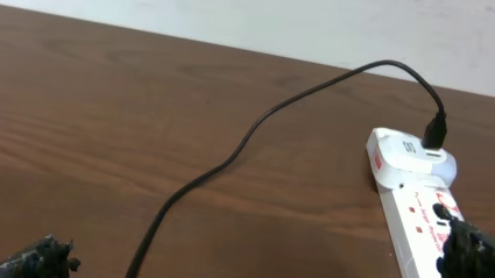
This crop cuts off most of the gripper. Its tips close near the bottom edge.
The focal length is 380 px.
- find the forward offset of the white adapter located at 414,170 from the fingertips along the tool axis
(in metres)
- 0.212 metres
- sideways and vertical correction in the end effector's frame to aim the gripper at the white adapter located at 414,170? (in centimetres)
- 14.6 centimetres right / 9.7 centimetres down
